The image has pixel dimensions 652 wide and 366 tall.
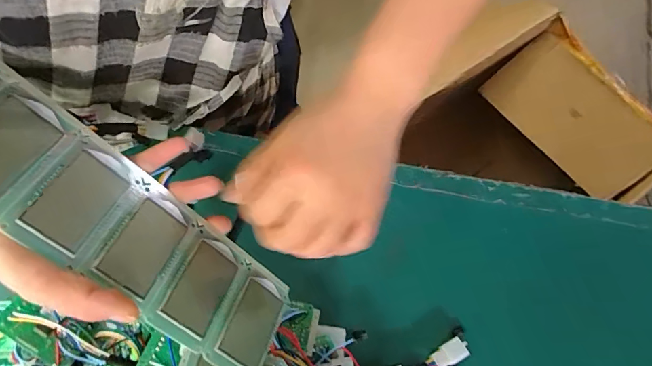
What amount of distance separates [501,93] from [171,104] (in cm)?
100.9

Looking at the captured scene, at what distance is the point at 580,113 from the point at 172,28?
41.25 inches

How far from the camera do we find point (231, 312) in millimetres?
291

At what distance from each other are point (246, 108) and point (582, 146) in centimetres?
87.4

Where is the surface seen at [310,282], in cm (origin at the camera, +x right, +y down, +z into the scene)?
(-1.6, 9.5, 39.1)

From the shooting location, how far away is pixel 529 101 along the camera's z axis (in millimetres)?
1111

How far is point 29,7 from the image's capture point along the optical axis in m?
0.212

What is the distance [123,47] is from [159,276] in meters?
0.164

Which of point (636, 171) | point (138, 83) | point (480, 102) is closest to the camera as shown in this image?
point (138, 83)

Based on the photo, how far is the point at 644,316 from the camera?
587 millimetres

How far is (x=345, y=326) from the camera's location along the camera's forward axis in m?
0.389

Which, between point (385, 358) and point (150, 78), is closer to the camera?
point (150, 78)

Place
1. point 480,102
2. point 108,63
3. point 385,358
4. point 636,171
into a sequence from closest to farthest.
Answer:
point 108,63
point 385,358
point 636,171
point 480,102

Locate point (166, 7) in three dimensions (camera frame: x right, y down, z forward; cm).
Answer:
(-10.5, -11.5, 26.1)

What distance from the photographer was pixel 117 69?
305 mm

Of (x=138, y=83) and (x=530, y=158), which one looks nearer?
(x=138, y=83)

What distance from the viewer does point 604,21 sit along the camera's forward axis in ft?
5.075

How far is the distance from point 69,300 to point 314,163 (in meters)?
0.158

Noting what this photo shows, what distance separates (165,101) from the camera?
36.5cm

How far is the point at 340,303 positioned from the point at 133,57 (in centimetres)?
27.9

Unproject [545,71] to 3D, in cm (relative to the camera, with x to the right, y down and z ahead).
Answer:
(54.2, -27.8, 108.4)

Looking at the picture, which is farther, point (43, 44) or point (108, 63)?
point (108, 63)

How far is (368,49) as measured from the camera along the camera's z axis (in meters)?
0.271
